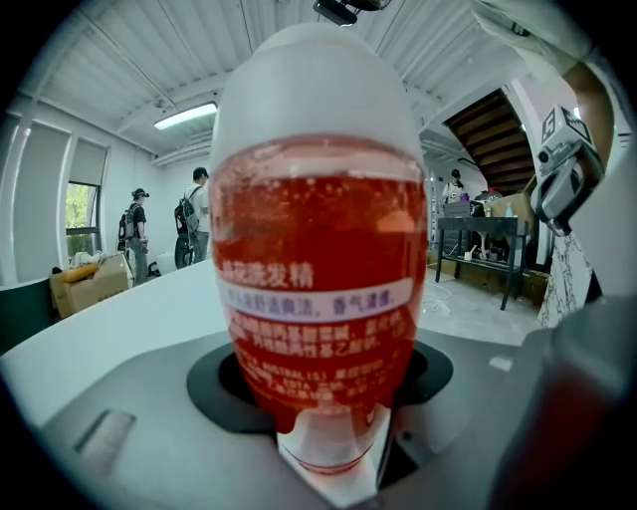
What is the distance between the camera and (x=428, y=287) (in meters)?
1.560

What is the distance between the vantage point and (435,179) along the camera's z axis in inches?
123.02

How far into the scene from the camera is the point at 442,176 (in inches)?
123.05

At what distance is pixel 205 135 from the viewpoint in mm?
2009

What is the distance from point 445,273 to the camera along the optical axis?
1963 mm

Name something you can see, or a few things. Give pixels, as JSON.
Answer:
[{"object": "bottle", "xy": [318, 290]}, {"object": "rounded white cap", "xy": [314, 91]}]

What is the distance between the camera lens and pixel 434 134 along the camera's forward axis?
6.753 ft

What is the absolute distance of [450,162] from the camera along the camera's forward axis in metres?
3.060

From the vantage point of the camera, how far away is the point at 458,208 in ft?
5.696
